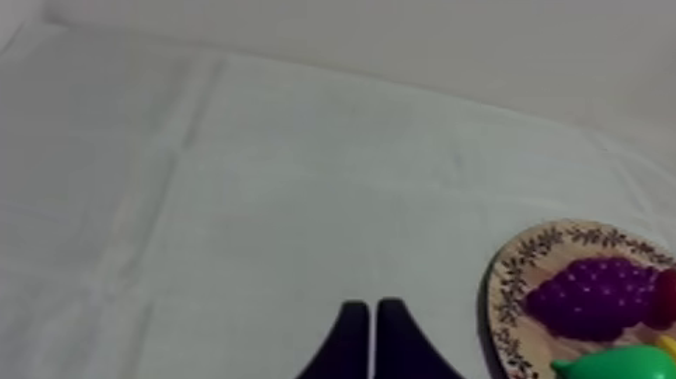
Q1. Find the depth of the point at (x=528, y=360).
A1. I'd say 35.2 cm.

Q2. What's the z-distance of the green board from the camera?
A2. I'd need a view that shows the green board, and this one doesn't.

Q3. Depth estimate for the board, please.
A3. That's 36.8 cm.

